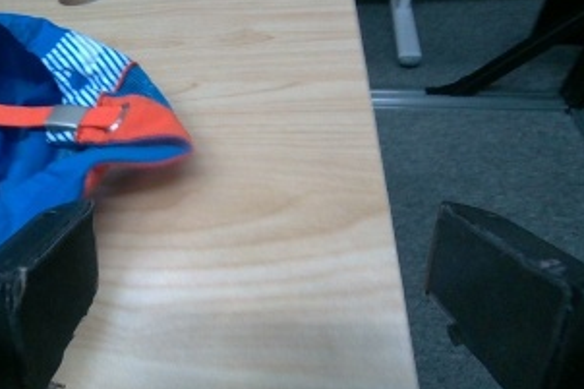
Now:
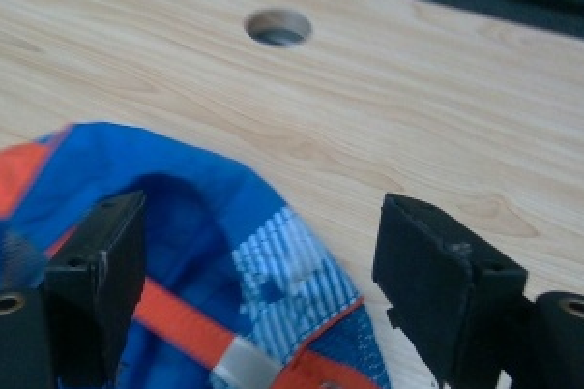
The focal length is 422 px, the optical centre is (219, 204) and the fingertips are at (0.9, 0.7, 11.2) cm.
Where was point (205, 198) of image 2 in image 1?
[14, 34]
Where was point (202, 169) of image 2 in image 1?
[6, 17]
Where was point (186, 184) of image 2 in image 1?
out of view
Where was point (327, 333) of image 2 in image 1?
[120, 89]
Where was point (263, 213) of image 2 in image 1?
[58, 35]
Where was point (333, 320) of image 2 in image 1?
[121, 79]
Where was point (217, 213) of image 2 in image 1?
[27, 44]
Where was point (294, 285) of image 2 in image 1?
[88, 66]
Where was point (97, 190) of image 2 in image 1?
out of view
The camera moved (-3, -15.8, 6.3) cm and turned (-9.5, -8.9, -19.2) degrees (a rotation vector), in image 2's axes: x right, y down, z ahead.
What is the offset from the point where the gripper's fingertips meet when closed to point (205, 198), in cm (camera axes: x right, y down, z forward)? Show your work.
Same point in image 1: (14, 34)
Lens distortion: small
Corrected for the turn = (14, 34) rotated by (9.5, 8.9, 19.2) degrees = (154, -93)
Disparity in y = -93 - 198 = -291 px
Pixels from centre = -93 - 204 = -297 px
Depth = (focal length * move down - pixels from centre * move ahead) / disparity = (422 * (-15.8) - (-297) * 6.3) / (-291) = (-6667.6 - (-1871.1)) / (-291) = -4796.5 / (-291) = 16.5 cm
Right of the camera = (x - centre x) * depth / focal length = (205 - 219) * 16.5 / 422 = -0.5 cm
Down from the camera = (y - centre y) * depth / focal length = (198 - 204) * 16.5 / 422 = -0.2 cm
From the fingertips = (right, down, depth) - fingertips = (-0.5, -0.2, 16.5) - (0.9, 0.7, 11.2) = (-1.4, -0.9, 5.3) cm
Would closing now pinch that exact spot? no
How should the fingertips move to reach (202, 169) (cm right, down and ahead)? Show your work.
Same point in image 1: (6, 17)
Lens distortion: small
Corrected for the turn = (6, 17) rotated by (9.5, 8.9, 19.2) degrees = (151, -114)
Disparity in y = -114 - 169 = -283 px
Pixels from centre = -114 - 204 = -318 px
Depth = (focal length * move down - pixels from centre * move ahead) / disparity = (422 * (-15.8) - (-318) * 6.3) / (-283) = (-6667.6 - (-2003.4)) / (-283) = -4664.2 / (-283) = 16.5 cm
Right of the camera = (x - centre x) * depth / focal length = (202 - 219) * 16.5 / 422 = -0.7 cm
Down from the camera = (y - centre y) * depth / focal length = (169 - 204) * 16.5 / 422 = -1.4 cm
From the fingertips = (right, down, depth) - fingertips = (-0.7, -1.4, 16.5) - (0.9, 0.7, 11.2) = (-1.6, -2.1, 5.3) cm
Would closing now pinch that exact spot? no
